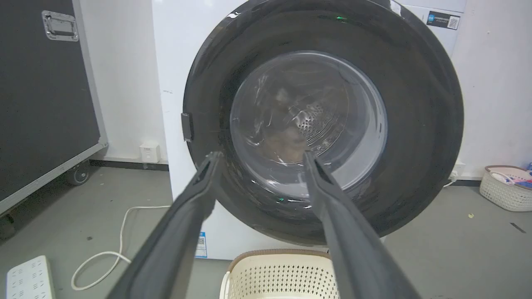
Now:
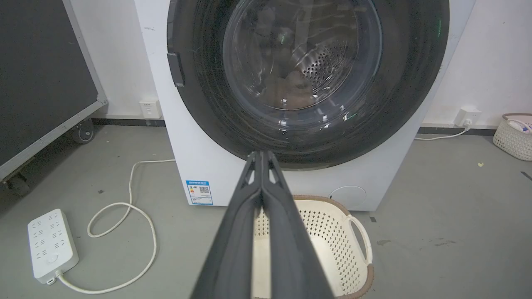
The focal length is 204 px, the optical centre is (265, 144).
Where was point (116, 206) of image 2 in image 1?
[105, 255]
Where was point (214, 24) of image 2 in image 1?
[225, 92]
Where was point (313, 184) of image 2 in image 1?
hidden
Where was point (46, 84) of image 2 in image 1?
[54, 126]
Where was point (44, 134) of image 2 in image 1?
[41, 175]
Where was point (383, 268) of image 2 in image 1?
out of view
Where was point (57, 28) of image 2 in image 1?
[74, 76]
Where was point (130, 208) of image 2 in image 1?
[119, 259]
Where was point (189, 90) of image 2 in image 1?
[197, 146]
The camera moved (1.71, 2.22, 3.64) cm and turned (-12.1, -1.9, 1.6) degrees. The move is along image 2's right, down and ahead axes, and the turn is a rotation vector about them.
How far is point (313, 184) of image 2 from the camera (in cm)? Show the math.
Same point in image 1: hidden, so can't triangulate
Depth ≈ 59.3 cm
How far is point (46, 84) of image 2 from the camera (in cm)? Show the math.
Same point in image 1: (54, 126)
Lens distortion: too large to triangulate
Depth ≈ 73.8 cm
